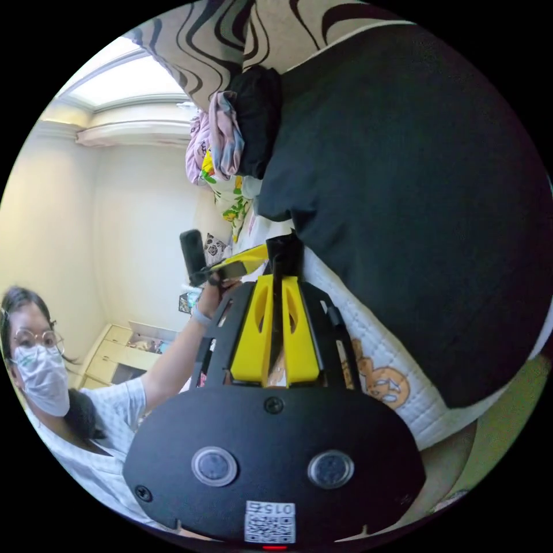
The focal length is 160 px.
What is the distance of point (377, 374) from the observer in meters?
0.089

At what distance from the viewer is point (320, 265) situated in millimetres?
170

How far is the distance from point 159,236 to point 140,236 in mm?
332

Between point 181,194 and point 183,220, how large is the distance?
36.3 cm

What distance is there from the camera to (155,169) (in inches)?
60.51

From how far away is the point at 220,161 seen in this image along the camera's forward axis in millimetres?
310

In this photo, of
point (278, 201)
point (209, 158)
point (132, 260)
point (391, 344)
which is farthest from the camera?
point (132, 260)

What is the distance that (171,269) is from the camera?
226.2 centimetres

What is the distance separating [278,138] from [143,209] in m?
2.560

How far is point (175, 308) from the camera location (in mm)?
2559

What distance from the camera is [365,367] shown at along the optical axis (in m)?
0.097

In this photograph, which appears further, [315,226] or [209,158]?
[209,158]

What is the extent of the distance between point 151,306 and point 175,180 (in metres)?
2.157

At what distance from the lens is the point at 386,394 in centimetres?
7.8

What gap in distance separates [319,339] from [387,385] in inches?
2.66

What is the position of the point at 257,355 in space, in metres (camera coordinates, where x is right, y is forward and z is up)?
(-0.009, 0.066, -0.033)

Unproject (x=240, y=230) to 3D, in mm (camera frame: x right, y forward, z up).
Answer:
(-313, 1305, 423)

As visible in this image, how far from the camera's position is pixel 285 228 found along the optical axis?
298mm

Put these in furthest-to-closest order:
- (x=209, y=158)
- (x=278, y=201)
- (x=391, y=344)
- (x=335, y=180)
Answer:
(x=209, y=158) > (x=278, y=201) > (x=335, y=180) > (x=391, y=344)

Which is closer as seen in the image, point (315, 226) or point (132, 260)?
point (315, 226)

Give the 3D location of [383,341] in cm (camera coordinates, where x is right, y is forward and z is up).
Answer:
(7.0, 9.1, -4.0)

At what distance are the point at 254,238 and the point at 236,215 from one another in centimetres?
78.9

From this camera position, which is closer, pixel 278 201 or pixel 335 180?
pixel 335 180
